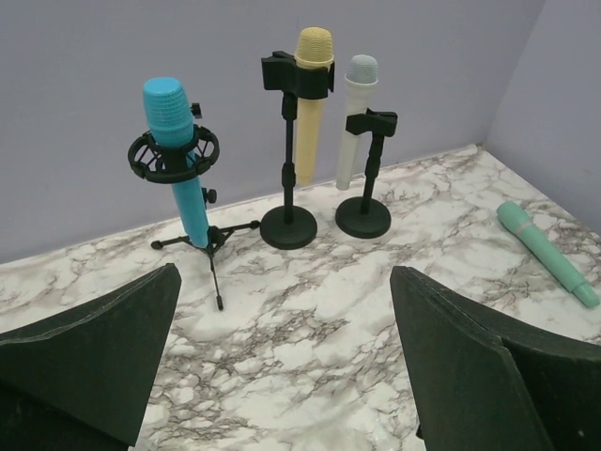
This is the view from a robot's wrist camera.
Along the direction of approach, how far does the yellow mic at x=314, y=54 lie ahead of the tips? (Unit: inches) Around 14.8in.
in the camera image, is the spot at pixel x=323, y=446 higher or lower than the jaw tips Lower.
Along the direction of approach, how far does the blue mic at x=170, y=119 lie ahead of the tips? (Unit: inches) Around 9.2in.
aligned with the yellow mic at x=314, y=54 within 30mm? No.
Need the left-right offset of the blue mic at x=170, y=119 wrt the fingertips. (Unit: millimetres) 124mm to the left.
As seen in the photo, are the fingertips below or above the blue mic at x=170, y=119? Below.
